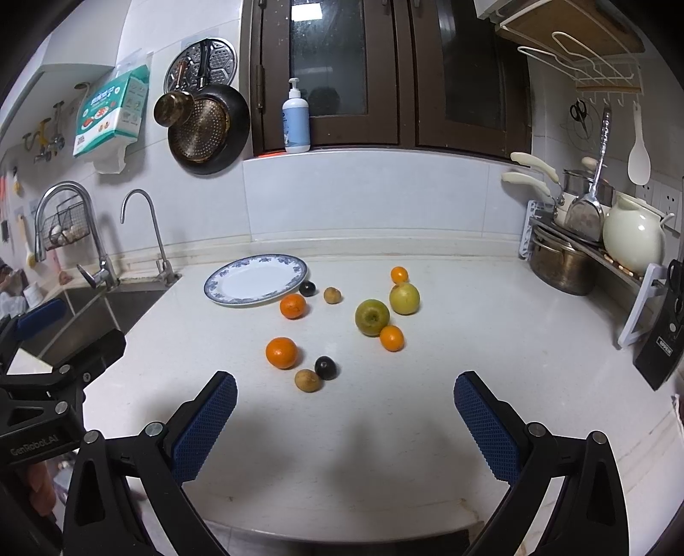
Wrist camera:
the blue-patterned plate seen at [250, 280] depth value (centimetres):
53
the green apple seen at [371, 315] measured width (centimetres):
5
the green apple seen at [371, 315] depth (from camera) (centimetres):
35
